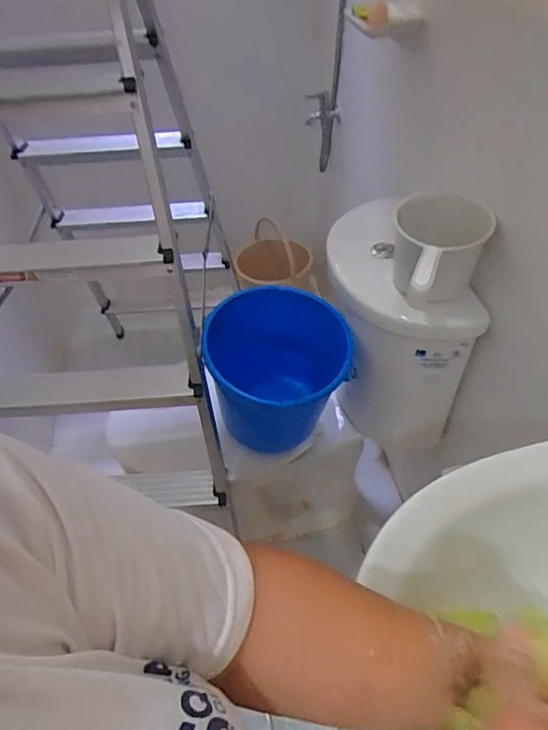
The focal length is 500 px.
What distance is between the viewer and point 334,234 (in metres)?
1.018

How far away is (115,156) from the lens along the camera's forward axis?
3.499ft

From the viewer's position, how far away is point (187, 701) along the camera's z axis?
0.761ft

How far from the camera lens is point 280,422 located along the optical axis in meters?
0.955

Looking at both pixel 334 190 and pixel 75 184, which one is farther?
pixel 334 190

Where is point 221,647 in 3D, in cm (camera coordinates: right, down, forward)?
(-3.0, 16.4, 28.7)

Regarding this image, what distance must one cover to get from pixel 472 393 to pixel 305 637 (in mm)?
720

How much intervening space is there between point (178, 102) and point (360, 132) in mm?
623

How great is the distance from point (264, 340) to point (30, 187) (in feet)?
2.224

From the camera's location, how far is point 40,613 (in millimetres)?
194

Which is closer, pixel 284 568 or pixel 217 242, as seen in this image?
pixel 284 568

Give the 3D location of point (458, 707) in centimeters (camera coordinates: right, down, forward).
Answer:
(11.1, 20.7, 29.9)

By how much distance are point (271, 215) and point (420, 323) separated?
112.5 centimetres

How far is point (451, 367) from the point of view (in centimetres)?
84.7

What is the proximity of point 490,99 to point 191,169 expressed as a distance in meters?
0.650

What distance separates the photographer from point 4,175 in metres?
1.127

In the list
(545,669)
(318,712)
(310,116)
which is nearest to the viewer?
(545,669)

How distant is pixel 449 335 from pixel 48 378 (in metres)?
0.694

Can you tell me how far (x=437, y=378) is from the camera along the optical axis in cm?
88.0

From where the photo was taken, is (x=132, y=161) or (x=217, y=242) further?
(x=217, y=242)

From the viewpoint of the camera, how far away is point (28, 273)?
781mm

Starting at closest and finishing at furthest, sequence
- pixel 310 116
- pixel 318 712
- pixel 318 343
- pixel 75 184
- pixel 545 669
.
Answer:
pixel 545 669 → pixel 318 712 → pixel 318 343 → pixel 75 184 → pixel 310 116

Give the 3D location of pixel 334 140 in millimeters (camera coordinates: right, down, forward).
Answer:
(184, -689, 1518)
